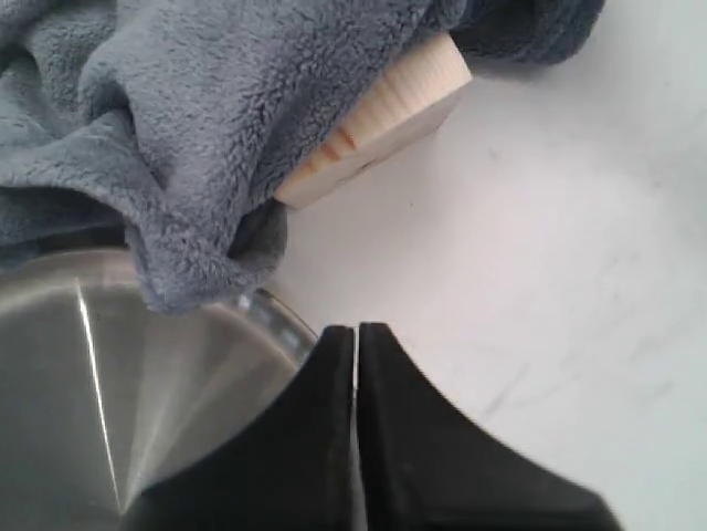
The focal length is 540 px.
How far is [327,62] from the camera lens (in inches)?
6.27

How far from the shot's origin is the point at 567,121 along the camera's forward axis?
0.830 ft

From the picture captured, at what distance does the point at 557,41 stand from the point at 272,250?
14.9 cm

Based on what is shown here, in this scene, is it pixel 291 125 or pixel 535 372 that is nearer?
pixel 291 125

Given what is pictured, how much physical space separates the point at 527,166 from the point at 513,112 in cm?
2.6

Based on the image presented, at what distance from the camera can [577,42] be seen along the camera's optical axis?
0.233 meters

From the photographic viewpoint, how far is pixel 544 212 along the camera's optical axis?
255mm

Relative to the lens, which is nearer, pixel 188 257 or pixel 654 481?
pixel 188 257

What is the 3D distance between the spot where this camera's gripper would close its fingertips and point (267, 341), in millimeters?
141

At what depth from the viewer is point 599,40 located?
0.827ft

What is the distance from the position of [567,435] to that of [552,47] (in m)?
0.176

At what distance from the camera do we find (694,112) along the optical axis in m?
0.253

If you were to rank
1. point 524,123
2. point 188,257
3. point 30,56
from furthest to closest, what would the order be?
point 524,123 → point 30,56 → point 188,257

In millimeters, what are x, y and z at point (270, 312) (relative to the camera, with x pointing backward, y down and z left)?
(-253, 33, 38)

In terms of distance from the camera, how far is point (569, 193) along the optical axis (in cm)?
25.4

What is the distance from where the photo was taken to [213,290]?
0.564ft

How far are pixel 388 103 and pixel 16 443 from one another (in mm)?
237

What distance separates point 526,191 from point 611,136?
0.046 metres

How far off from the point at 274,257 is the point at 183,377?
0.332 feet

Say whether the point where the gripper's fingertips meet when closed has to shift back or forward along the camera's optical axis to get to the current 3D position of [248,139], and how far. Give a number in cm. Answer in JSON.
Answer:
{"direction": "forward", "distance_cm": 4.1}

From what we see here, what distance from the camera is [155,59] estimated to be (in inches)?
6.62

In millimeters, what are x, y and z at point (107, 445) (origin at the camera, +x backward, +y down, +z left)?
(-261, 97, 116)

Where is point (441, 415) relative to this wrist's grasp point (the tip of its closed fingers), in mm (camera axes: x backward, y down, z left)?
(42, -7, -11)

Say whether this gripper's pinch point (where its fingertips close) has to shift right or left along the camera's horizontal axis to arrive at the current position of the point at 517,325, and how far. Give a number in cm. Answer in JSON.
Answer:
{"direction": "right", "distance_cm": 7.7}

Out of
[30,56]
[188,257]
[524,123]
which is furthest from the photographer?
[524,123]

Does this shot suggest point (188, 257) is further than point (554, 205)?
No

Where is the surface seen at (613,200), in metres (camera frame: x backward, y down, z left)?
(-0.254, -0.019, -0.122)
